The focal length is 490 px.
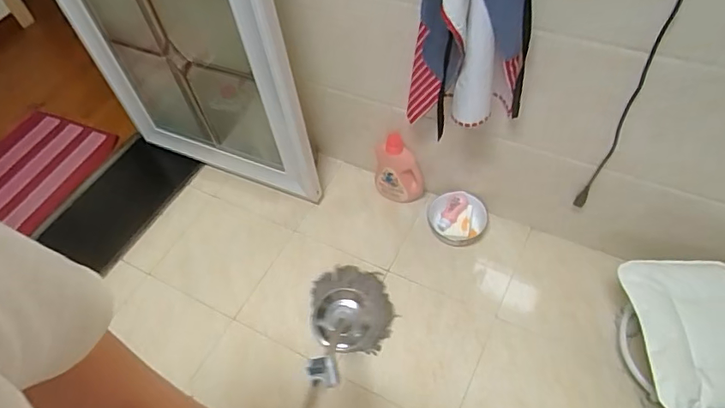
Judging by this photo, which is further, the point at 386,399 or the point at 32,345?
the point at 386,399

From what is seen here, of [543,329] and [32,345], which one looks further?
[543,329]

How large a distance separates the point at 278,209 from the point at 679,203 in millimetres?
1089

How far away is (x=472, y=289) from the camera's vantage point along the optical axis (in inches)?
52.39

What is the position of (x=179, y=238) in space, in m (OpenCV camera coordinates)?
(-0.571, 0.108, 1.542)

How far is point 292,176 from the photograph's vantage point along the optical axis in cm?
149.3

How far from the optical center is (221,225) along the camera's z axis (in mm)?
1544

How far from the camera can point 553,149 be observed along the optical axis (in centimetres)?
118.2

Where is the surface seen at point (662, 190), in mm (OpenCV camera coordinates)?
(684, -30, 1126)

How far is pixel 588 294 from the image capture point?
4.175 feet

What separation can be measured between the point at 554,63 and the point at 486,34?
206 millimetres

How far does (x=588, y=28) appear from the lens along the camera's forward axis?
92.3cm

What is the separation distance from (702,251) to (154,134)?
166.5 centimetres

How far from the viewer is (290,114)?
4.374 ft

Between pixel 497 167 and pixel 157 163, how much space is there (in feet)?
4.127

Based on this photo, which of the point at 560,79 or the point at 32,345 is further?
the point at 560,79

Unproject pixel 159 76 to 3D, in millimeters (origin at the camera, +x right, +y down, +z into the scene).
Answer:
(-655, -411, 1596)

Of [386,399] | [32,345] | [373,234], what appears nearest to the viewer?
[32,345]

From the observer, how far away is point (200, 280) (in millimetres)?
1444

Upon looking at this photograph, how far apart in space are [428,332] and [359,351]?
0.609 feet

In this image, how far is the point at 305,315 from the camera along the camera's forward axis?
4.357 feet

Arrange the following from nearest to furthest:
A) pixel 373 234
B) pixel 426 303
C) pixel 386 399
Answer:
1. pixel 386 399
2. pixel 426 303
3. pixel 373 234

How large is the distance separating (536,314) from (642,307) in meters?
0.283
